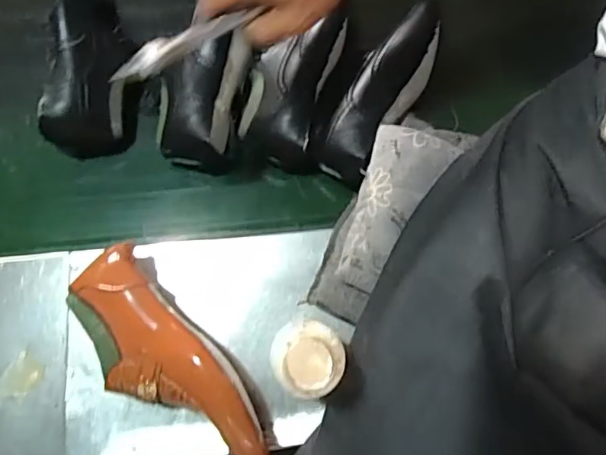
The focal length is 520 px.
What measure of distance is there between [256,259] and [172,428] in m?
0.190

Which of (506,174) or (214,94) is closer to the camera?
(506,174)

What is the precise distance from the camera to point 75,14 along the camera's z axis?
61.6 centimetres

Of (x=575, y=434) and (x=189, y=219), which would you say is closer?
(x=575, y=434)

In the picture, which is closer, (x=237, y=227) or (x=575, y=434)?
(x=575, y=434)

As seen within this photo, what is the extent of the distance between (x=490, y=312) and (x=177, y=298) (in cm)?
33.6

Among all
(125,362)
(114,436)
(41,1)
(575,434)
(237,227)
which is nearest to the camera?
(575,434)

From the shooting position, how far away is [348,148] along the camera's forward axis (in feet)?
1.908

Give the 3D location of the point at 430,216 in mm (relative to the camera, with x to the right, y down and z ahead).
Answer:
(122, -12, 502)

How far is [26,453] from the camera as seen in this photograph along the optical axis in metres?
0.550

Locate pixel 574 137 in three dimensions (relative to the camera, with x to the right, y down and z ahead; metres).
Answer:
(0.212, -0.071, 0.403)

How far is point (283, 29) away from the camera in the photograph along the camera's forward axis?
1.414ft

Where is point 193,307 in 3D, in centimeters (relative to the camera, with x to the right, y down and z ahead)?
(-12.1, 8.7, 59.4)

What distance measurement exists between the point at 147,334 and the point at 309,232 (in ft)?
0.673

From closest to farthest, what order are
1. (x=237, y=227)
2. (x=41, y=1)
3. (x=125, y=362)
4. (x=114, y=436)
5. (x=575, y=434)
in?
(x=575, y=434), (x=125, y=362), (x=114, y=436), (x=237, y=227), (x=41, y=1)

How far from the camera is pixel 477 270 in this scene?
1.399 ft

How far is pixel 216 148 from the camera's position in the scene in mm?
614

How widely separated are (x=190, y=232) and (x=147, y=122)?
0.535ft

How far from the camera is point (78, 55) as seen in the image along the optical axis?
2.010 feet

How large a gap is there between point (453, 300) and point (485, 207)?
0.273ft

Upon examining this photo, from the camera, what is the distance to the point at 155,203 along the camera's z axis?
0.648 metres

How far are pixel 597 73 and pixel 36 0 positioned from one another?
0.705 metres

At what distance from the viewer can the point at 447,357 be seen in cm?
43.5
